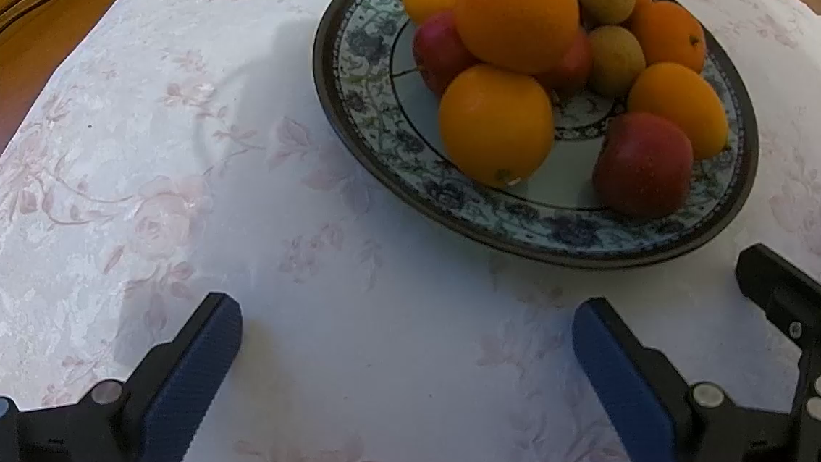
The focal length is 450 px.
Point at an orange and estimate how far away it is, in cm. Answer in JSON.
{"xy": [497, 129], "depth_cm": 11.7}
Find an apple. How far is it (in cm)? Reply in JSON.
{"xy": [642, 171], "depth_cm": 11.0}
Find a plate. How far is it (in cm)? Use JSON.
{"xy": [381, 109], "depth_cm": 14.9}
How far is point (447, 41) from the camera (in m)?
0.135
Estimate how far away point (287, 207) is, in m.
0.136
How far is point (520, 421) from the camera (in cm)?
10.0
